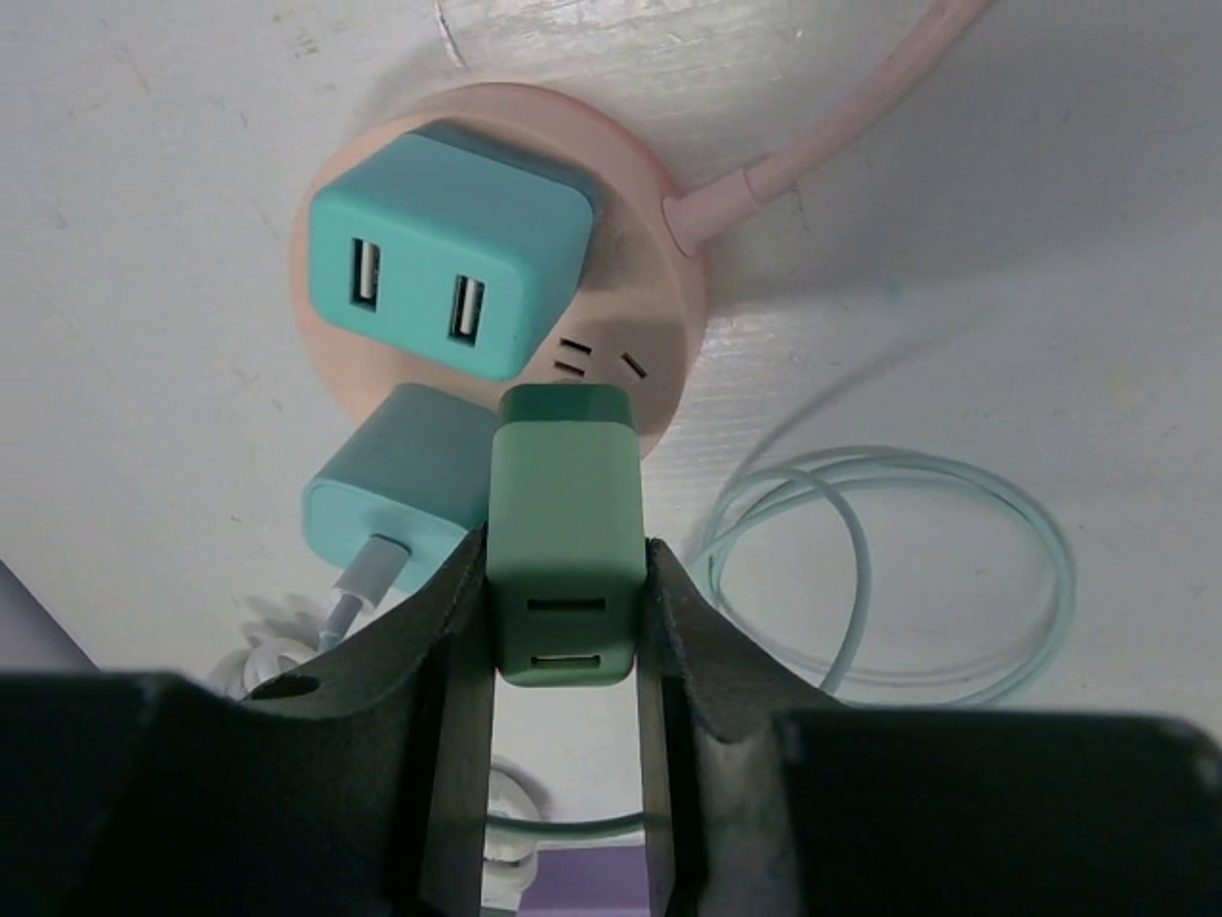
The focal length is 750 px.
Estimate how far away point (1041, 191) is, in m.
0.16
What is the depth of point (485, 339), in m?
0.13
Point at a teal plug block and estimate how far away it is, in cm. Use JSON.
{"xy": [447, 247], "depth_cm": 11.9}
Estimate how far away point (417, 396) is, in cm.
18.6
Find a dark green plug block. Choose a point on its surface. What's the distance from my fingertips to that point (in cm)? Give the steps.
Where the fingertips would meet: pixel (578, 552), depth ≈ 14.9 cm
Dark green plug block: pixel (566, 516), depth ≈ 12.4 cm
Forward = object depth − fingertip depth = 12.4 − 14.9 = -2.5 cm
Right of the fingertips ≈ -0.1 cm
Down from the fingertips ≈ -0.9 cm
Total distance = √(forward² + right² + down²) = √((-2.5)² + (-0.1)² + (-0.9)²) = 2.7 cm
